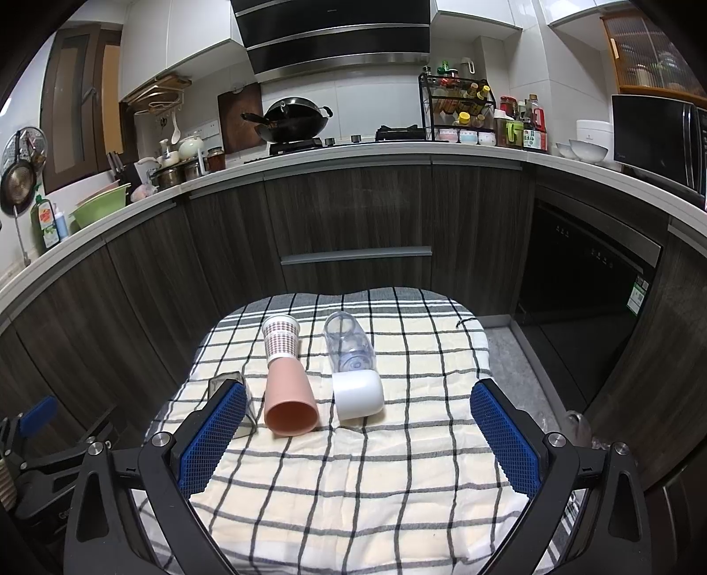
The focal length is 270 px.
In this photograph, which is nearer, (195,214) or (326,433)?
(326,433)

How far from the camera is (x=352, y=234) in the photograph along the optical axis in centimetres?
98.3

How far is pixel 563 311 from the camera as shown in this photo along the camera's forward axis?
707mm

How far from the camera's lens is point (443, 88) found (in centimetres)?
92.9

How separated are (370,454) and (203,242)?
1.07 m

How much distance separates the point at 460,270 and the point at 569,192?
21.38 inches

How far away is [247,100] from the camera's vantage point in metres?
1.11

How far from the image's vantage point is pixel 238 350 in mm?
517

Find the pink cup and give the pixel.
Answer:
(290, 403)

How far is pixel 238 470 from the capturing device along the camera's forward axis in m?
0.29

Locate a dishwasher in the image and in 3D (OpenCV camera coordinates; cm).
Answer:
(588, 283), at (66.0, -5.6, 56.6)

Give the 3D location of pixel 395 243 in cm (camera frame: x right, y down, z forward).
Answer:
(14.2, -22.4, 99.1)

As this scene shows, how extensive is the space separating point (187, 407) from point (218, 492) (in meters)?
0.18

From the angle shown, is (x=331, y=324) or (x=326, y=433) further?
(x=331, y=324)

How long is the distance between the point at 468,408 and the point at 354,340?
0.24 m

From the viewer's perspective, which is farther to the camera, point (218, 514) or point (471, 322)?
point (471, 322)

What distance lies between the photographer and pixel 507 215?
0.89 metres

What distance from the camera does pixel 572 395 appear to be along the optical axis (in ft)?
2.06

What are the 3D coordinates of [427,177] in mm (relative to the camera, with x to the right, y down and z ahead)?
(243, -434, 848)
